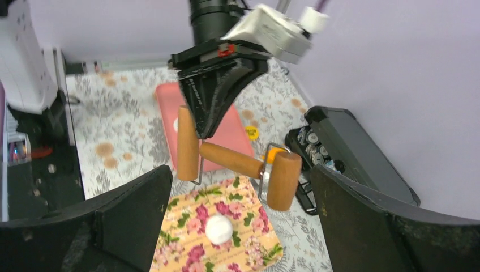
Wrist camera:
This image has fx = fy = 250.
How far away along the pointing direction is the wooden double-ended roller from the gripper fingertips? I need it in centimetres. Digits only.

8.6

From the wrist camera, does the wooden double-ended roller show up left or right of the gripper?

left

How far to go forward till I'm level with the floral board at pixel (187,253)? I need it in centimetres. Digits only.

5.9

How far left or right should I steer the arm to line up with the floral board? I need it in centimetres. Digits only. Use signs: + is right.

-11.2

